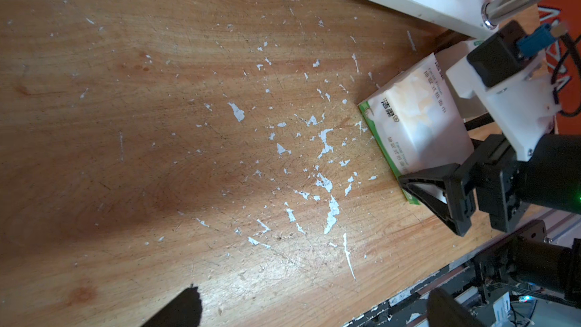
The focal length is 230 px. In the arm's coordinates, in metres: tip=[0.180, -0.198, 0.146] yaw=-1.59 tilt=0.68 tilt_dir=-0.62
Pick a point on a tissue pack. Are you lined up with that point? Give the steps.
Tissue pack: pixel (414, 120)
Going straight down, the gripper lands at: (251, 237)
Error right in the image ≈ 0.162 m
Error up in the image ≈ 0.112 m
Image right, in the arm's axes = (cos(yaw), sin(yaw)) = (cos(-1.59), sin(-1.59)) = (-0.019, -1.000)
Image up, in the arm's axes = (-sin(yaw), cos(yaw)) = (1.000, -0.019)
Move = error right * image right + error up * image up = 0.162 * (-0.019, -1.000) + 0.112 * (1.000, -0.019) = (0.109, -0.164) m
Target = tip + move = (0.180, -0.198) + (0.109, -0.164) = (0.289, -0.362) m
Length of the move = sqrt(0.109^2 + (-0.164)^2) = 0.197 m
Lined up (within 0.02 m)? 0.197 >= 0.02, so no
